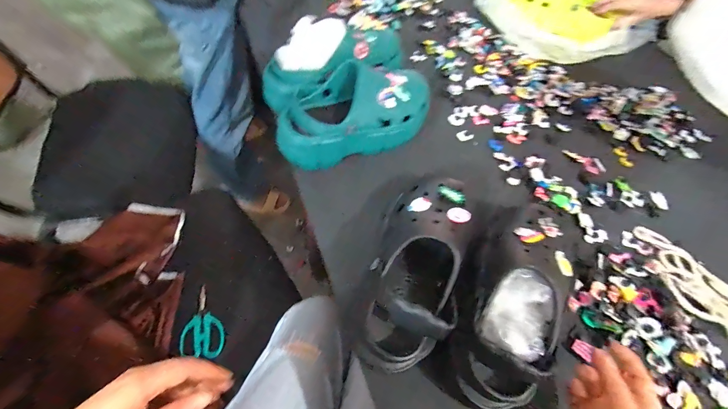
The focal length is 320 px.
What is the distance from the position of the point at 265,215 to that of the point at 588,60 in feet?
3.73

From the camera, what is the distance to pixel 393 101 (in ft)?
1.60

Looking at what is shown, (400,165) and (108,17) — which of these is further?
(108,17)

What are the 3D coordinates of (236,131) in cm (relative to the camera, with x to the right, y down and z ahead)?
(-43.1, -24.8, 107.9)

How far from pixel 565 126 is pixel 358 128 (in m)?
0.43

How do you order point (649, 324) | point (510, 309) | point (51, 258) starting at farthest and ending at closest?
point (51, 258)
point (649, 324)
point (510, 309)

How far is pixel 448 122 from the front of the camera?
603 millimetres

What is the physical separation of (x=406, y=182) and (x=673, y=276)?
416mm

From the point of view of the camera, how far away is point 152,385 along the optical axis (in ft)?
0.90

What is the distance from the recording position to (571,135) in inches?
24.53

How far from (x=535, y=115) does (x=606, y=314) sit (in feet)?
1.25

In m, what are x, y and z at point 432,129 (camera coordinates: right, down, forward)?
(0.125, -0.137, 0.585)

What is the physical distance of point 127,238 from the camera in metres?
0.71

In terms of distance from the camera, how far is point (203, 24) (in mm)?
767

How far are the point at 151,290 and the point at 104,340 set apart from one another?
125mm

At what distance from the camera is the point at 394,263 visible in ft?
1.29

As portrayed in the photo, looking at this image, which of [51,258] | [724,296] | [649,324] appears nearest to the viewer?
[649,324]

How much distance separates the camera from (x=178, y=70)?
117.7 cm

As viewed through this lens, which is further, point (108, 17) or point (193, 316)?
point (108, 17)

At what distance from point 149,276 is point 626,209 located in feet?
3.06

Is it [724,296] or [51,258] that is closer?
[724,296]

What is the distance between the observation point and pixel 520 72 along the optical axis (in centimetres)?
68.2

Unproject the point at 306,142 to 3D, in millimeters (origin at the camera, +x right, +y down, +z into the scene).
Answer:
(-87, -94, 483)
